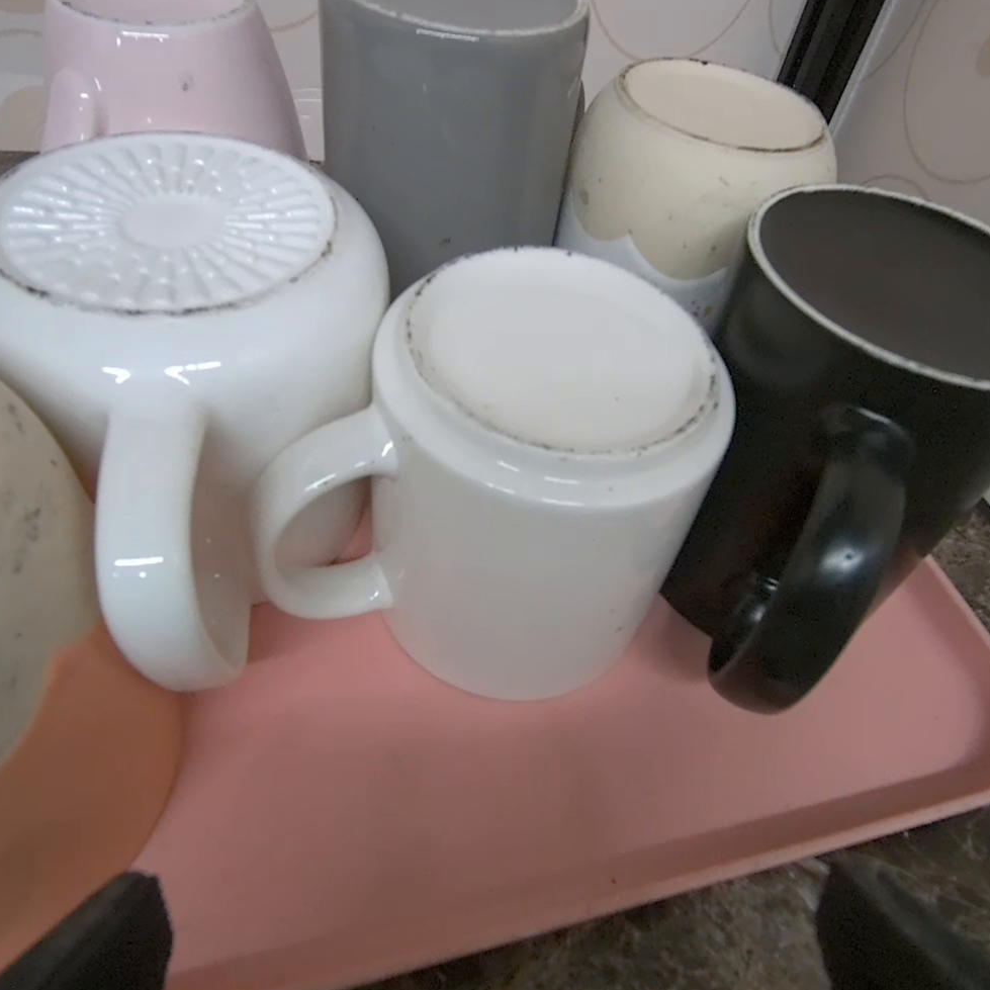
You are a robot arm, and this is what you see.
**If the photo were flipped upside down, which of the grey mug at x=451, y=28 or the handle at x=789, y=627 would end up nearer the top edge?**
The handle

**Scanning this image left to right, as in English, would you reach the handle at x=789, y=627 after or before the centre?**
After

**If you covered the half of the photo that does show the handle at x=789, y=627, which half would stay visible, left or right?**
Left

